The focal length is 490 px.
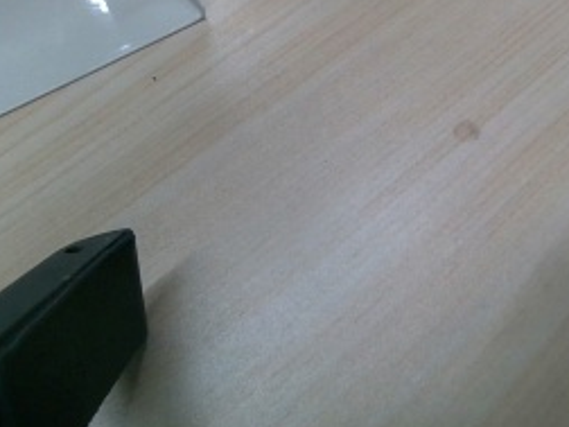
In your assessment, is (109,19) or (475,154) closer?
(475,154)

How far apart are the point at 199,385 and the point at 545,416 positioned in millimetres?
64

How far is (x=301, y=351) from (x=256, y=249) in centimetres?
2.4

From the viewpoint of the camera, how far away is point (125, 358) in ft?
0.262

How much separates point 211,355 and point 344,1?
0.102 m

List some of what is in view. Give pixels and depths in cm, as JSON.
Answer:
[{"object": "rack plate", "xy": [1, 35], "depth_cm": 14.0}]

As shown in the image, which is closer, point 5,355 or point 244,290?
point 5,355

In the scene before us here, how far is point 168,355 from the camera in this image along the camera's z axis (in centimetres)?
9.7

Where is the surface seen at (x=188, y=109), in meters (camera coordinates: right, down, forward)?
(-0.023, -0.026, 0.124)

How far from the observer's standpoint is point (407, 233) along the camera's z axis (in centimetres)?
10.4

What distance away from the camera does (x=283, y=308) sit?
9.9cm

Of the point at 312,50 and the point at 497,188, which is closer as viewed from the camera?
the point at 497,188

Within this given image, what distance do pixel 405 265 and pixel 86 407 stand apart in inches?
2.48

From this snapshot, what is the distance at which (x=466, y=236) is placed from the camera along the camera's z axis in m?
0.103

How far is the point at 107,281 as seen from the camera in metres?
0.076

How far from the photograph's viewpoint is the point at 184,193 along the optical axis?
0.113 metres

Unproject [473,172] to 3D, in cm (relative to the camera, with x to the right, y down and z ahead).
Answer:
(4.4, -0.9, 11.0)

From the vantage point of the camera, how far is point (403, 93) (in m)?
0.122
